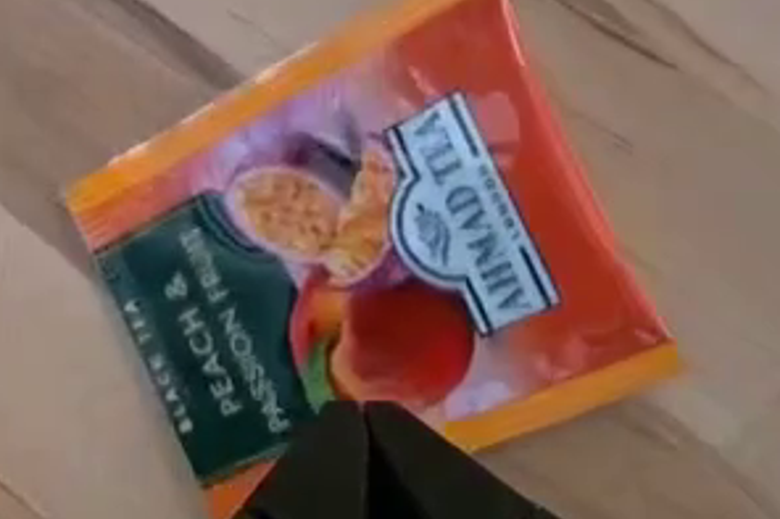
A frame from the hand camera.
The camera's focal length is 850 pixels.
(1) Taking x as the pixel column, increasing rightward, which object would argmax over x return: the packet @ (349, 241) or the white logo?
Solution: The white logo.
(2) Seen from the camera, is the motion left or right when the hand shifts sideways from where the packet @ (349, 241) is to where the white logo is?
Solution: Right.
